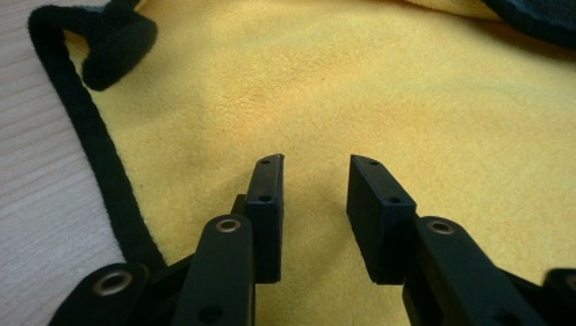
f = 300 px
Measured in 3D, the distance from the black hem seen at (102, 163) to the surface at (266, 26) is 0.106 meters.
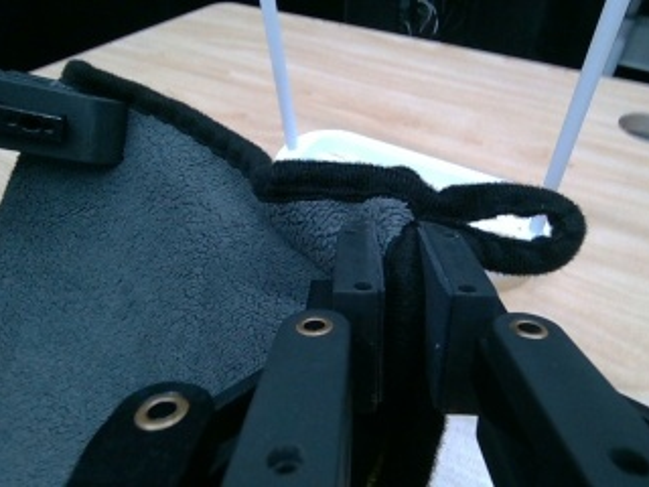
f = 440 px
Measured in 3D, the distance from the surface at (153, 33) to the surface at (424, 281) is 0.566 meters.
